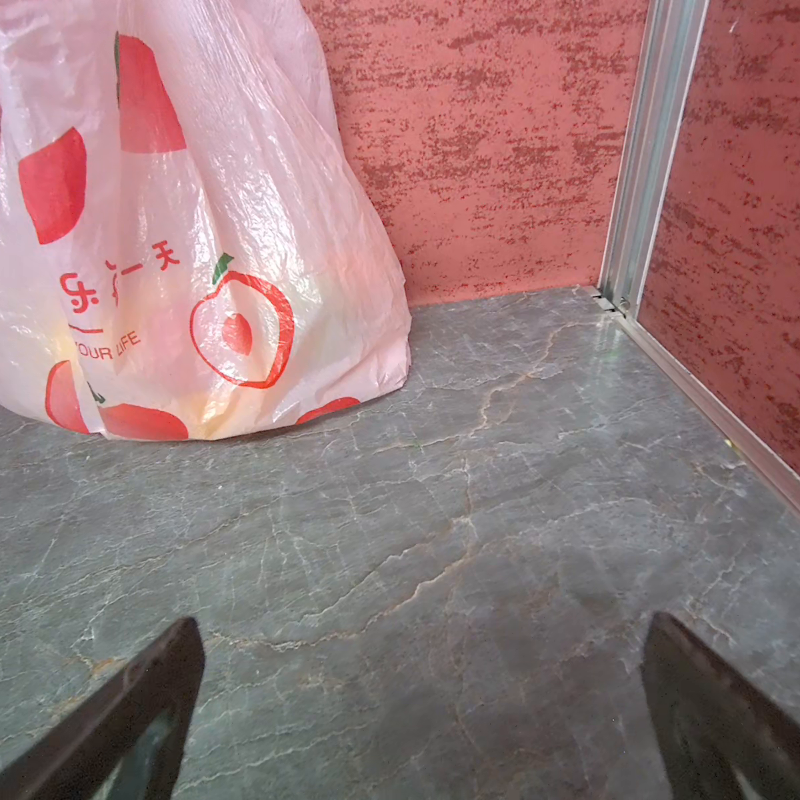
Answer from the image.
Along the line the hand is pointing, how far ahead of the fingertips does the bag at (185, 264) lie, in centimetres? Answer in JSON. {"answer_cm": 18.1}
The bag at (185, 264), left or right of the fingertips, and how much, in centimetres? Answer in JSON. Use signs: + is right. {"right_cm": -11.9}
